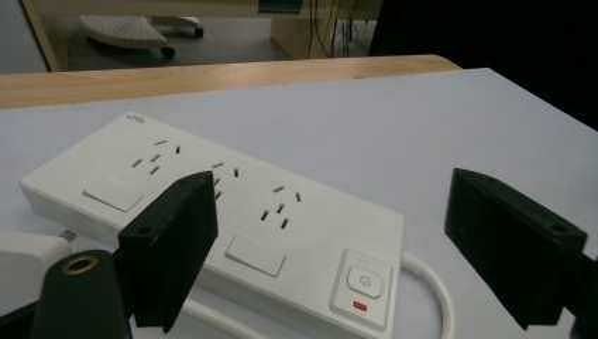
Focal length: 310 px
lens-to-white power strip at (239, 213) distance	7.0 inches
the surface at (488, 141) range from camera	13.4 inches
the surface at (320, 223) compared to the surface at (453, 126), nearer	The surface at (320, 223)
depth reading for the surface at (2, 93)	10.9 inches
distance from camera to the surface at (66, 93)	11.6 inches
